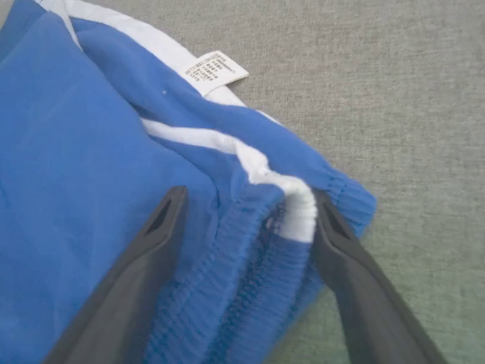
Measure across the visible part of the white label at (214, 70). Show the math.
Real size ≈ 2.4 cm
Edges: (189, 82), (234, 62)
Apparent size = √((234 − 189)² + (82 − 62)²) = 49 px
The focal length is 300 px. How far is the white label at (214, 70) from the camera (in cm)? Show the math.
Depth = focal length × real size ÷ apparent size = 300 × 2.4 ÷ 49 = 14.7 cm
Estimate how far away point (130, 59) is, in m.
0.153
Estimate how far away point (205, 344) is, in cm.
8.5
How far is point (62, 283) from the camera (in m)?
0.121
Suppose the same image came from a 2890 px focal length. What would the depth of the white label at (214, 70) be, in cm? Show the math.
Depth = focal length × real size ÷ apparent size = 2890 × 2.4 ÷ 49 = 141.6 cm
